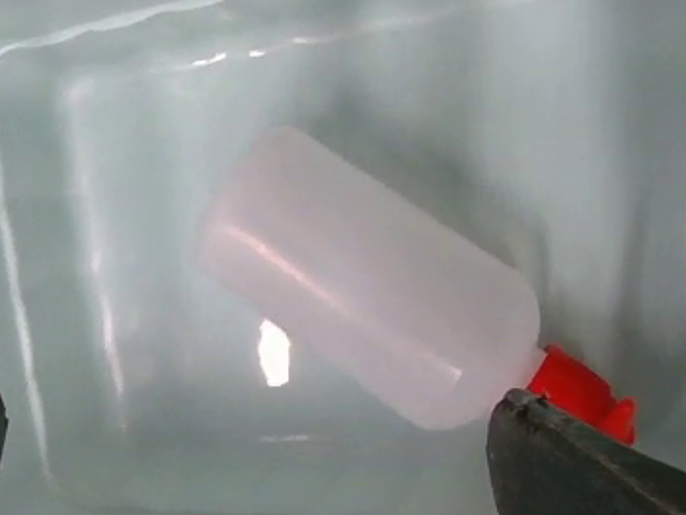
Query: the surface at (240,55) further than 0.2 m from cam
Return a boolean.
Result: True
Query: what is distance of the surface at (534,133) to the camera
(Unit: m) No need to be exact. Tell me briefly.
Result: Looks like 0.30 m.
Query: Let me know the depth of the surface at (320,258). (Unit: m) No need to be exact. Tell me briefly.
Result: I'd estimate 0.29 m.
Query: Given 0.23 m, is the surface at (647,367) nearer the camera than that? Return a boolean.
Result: False
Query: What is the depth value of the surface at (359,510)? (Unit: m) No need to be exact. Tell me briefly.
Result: Roughly 0.29 m.
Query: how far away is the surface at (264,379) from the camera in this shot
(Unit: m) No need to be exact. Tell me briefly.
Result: The camera is 0.34 m from the surface at (264,379).
